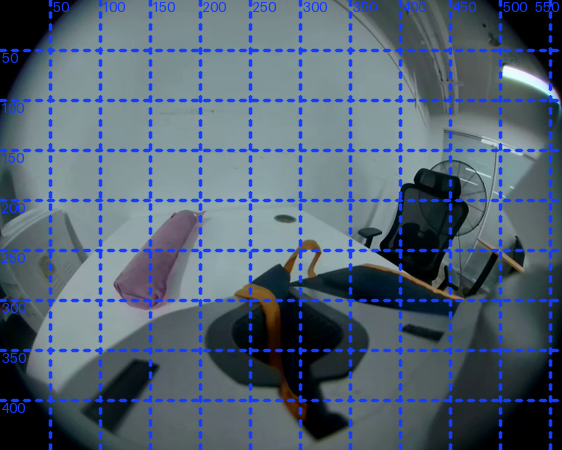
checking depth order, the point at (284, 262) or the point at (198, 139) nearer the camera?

point at (284, 262)

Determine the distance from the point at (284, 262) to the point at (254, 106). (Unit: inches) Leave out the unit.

17.7

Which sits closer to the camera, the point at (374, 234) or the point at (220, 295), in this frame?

point at (220, 295)

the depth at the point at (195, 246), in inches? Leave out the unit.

8.4

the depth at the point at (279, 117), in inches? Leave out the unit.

14.6

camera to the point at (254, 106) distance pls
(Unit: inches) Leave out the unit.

12.7

